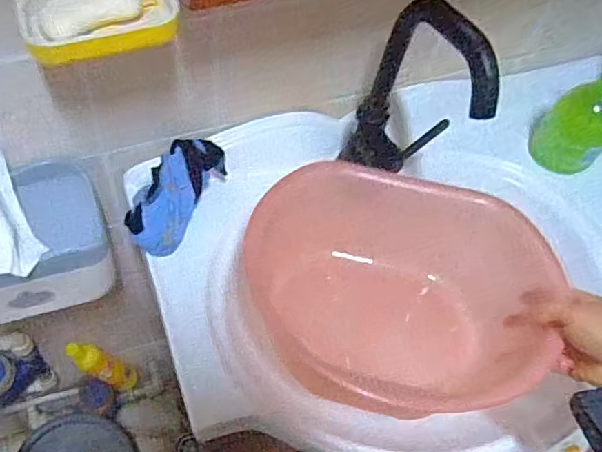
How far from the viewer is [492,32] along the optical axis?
2.680 feet

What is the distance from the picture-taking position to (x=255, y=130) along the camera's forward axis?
0.737 metres

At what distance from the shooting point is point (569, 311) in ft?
1.791

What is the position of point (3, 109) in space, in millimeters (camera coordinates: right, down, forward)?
(-327, -126, 566)

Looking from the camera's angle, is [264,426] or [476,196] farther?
[476,196]

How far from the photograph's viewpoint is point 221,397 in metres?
0.574

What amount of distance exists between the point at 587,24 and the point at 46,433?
1.162m

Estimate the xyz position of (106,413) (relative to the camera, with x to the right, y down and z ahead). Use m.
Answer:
(-0.451, 0.430, 1.135)

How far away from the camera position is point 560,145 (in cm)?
77.4

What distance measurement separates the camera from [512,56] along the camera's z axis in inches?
32.91

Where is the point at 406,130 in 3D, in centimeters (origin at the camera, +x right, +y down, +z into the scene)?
(13.4, -12.3, 79.8)

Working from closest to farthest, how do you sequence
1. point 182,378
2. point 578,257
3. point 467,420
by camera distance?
point 182,378 → point 467,420 → point 578,257

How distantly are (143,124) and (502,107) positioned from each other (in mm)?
490

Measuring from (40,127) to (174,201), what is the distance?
171mm

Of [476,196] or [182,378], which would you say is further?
[476,196]

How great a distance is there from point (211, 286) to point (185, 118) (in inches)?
8.27

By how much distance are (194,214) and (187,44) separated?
0.194 metres

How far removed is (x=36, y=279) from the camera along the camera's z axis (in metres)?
0.575

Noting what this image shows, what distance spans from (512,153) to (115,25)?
551mm

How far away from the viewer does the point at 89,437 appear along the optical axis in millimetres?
1103

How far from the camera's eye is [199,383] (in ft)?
1.867

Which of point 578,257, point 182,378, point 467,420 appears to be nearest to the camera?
point 182,378
